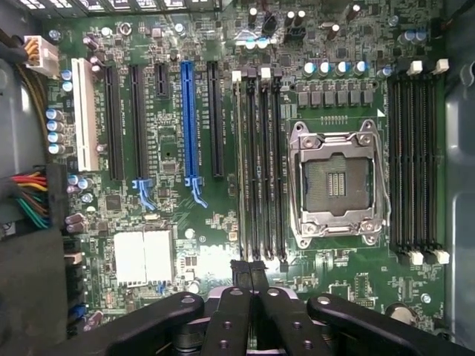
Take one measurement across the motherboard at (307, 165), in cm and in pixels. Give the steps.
Real size ≈ 30.7 cm
Edge pixels: (67, 166), (443, 165)
Apparent size = √((443 − 67)² + (166 − 165)²) = 376 px
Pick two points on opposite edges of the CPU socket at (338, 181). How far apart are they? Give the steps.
Real size ≈ 8.3 cm
Edge pixels: (337, 133), (341, 235)
Apparent size = √((341 − 337)² + (235 − 133)²) = 102 px
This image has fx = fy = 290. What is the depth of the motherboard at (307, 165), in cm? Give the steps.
Distance = focal length × real size / apparent size = 290 × 30.7 / 376 = 23.7 cm
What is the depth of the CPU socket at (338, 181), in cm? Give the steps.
Distance = focal length × real size / apparent size = 290 × 8.3 / 102 = 23.6 cm
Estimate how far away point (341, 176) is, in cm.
23.6
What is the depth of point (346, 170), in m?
0.236
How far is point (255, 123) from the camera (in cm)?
23.6
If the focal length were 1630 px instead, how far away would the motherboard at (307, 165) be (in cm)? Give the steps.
Distance = focal length × real size / apparent size = 1630 × 30.7 / 376 = 133.1 cm
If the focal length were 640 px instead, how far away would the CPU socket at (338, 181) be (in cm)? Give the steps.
Distance = focal length × real size / apparent size = 640 × 8.3 / 102 = 52.1 cm
